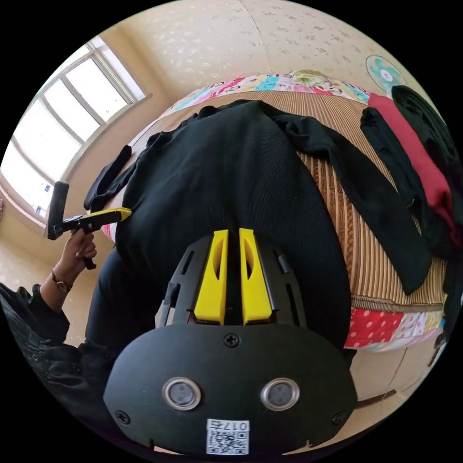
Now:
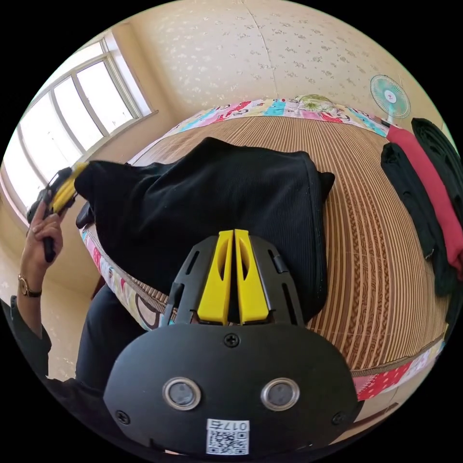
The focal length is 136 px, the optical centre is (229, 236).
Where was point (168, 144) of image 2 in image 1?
[164, 124]
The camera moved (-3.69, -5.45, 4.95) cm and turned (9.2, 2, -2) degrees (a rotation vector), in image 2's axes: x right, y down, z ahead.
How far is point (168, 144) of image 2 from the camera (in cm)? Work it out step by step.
Match in image 1: (164, 124)
Lens distortion: too large to triangulate
Estimated depth: about 61.2 cm
